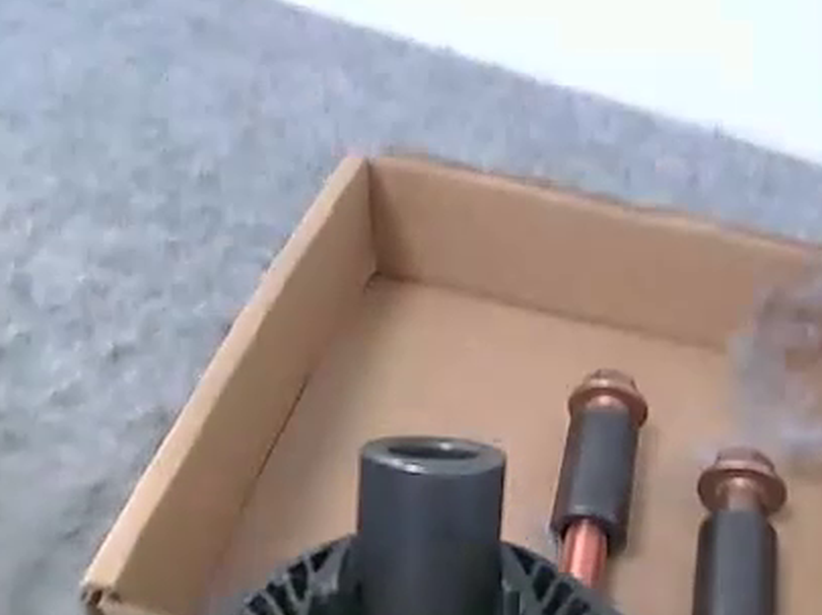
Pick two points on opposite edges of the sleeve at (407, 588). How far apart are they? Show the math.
Actual size ≈ 1.9 cm
Endpoints: (355, 587), (501, 591)
Size in the image = sqrt((501 - 355)^2 + (591 - 587)^2) = 146 px
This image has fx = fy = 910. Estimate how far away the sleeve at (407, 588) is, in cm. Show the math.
Depth = focal length * actual size / size in the image = 910 * 1.9 / 146 = 11.8 cm
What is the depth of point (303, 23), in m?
0.423
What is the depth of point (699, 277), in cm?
26.7
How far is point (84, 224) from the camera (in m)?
0.294
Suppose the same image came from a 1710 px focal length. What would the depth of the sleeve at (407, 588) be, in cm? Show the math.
Depth = focal length * actual size / size in the image = 1710 * 1.9 / 146 = 22.3 cm
